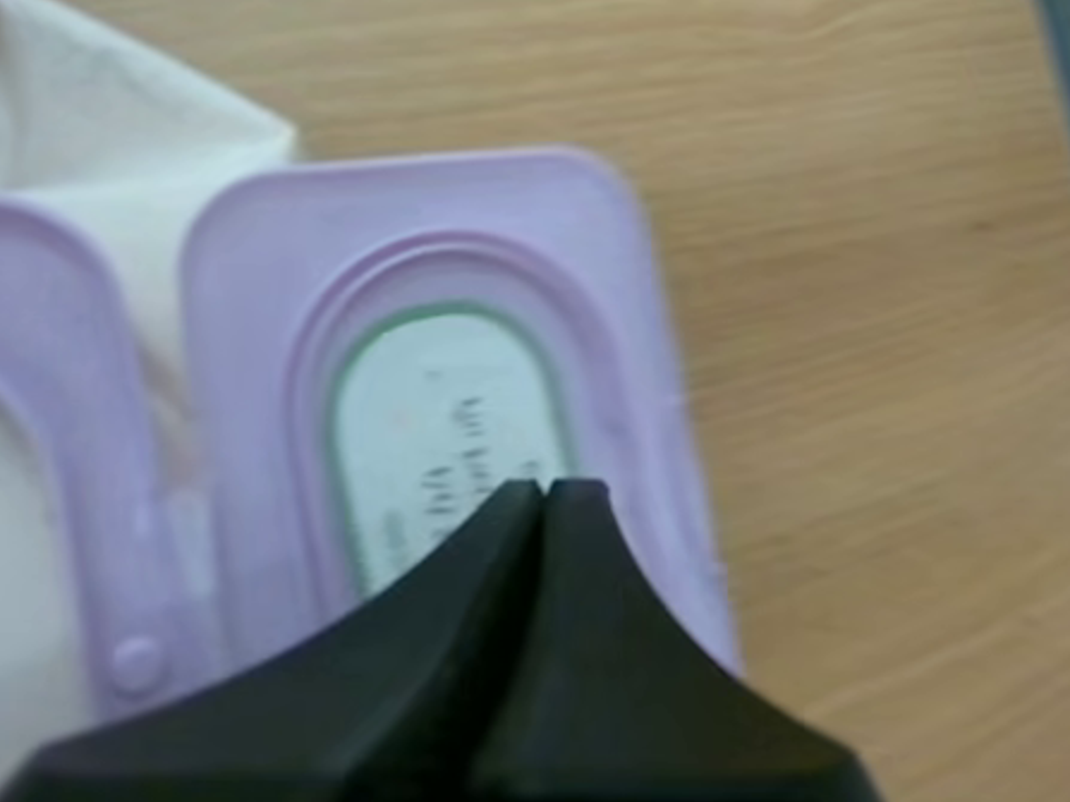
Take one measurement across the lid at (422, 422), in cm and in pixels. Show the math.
Actual size ≈ 6.6 cm
Endpoints: (207, 439), (682, 402)
Size in the image = √((682 - 207)² + (439 - 402)²) = 476 px
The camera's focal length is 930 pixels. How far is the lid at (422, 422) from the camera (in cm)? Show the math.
Distance = focal length · actual size / size in the image = 930 · 6.6 / 476 = 12.9 cm
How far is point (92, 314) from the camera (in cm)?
10.0
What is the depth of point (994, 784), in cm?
23.2
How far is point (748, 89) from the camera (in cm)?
23.3
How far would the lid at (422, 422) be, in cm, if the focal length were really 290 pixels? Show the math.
Distance = focal length · actual size / size in the image = 290 · 6.6 / 476 = 4.0 cm
